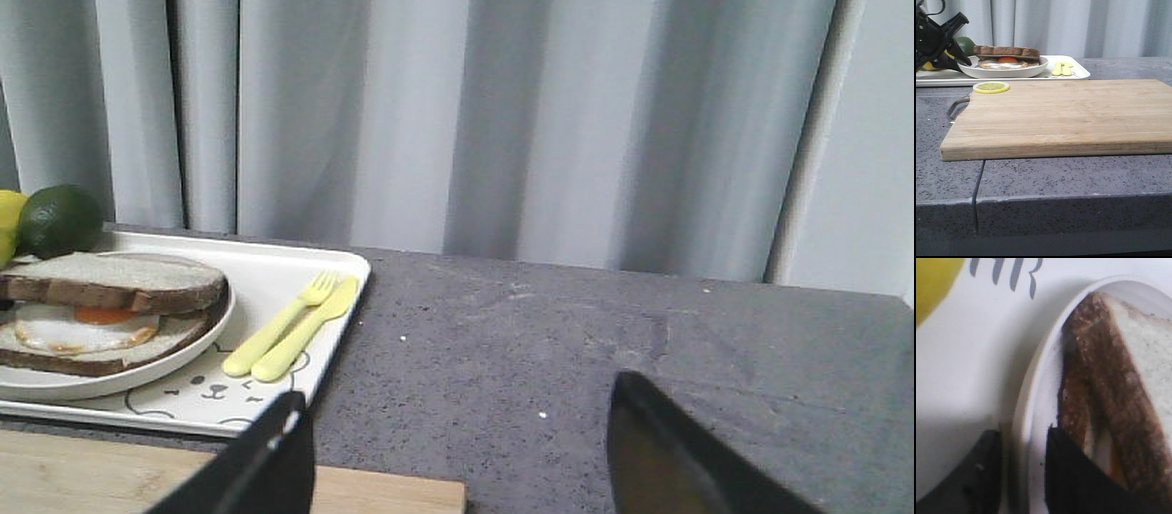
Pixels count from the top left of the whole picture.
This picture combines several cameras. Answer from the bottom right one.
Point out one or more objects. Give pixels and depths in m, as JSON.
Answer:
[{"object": "sandwich", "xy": [1151, 409], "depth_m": 0.130}]

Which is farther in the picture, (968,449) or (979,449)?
(968,449)

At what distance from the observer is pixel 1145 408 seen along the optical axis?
0.130 meters

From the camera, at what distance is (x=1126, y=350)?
138 mm

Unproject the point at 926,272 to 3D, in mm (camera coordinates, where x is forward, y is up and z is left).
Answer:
(69, 23, 24)

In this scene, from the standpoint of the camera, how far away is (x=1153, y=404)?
13.2 cm

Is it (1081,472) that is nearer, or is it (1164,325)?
(1081,472)

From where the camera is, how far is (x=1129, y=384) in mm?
132

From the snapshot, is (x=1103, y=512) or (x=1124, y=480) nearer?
(x=1103, y=512)

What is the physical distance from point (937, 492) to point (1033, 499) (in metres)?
0.062

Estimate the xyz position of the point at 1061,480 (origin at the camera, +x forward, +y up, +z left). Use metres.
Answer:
(0.094, -0.024, -0.004)

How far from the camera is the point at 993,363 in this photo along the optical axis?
145 mm

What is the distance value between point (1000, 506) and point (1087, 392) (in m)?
0.057

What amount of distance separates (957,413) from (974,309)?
4.4 cm

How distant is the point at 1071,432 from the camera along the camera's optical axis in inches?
5.88

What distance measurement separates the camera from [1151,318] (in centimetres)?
17.0

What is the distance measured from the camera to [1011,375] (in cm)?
15.1
